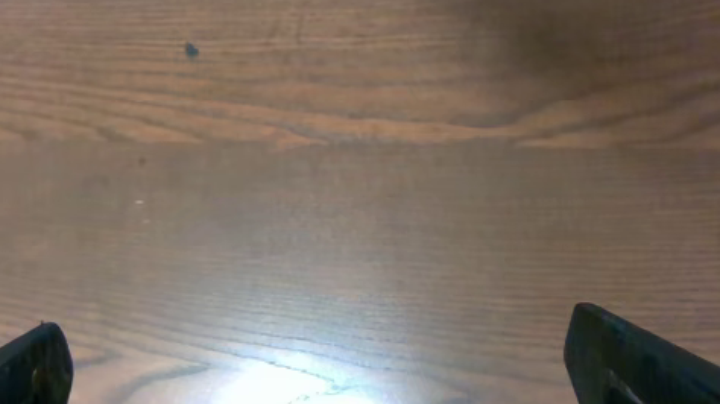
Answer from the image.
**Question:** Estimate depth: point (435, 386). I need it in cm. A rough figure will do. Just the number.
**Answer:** 37

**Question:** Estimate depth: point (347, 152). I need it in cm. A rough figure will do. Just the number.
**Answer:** 39

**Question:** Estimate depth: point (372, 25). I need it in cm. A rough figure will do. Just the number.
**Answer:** 39

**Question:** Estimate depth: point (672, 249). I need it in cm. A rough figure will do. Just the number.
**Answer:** 36

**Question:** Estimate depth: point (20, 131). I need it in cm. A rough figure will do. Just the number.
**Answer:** 42

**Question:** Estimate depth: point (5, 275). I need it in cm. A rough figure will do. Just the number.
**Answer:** 41

